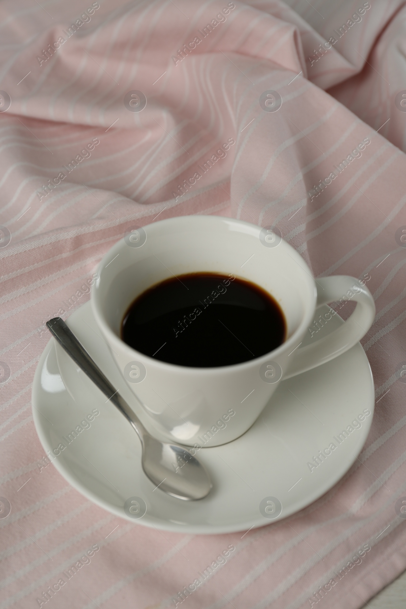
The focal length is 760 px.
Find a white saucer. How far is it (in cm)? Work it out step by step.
Pixel: (227, 463)
Edge pixels: (37, 432), (361, 446)
Apparent size = √((361 − 37)² + (446 − 432)²) = 324 px
Real size ≈ 13.6 cm
Distance = focal length × real size / apparent size = 760 × 13.6 / 324 = 31.9 cm
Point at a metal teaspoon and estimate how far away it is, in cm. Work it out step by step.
Pixel: (152, 447)
Edge pixels: (50, 319), (200, 498)
Apparent size = √((200 − 50)² + (498 − 319)²) = 234 px
Real size ≈ 9.6 cm
Distance = focal length × real size / apparent size = 760 × 9.6 / 234 = 31.2 cm
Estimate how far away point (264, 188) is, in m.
0.42
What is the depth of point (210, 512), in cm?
29.8
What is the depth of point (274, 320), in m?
0.33
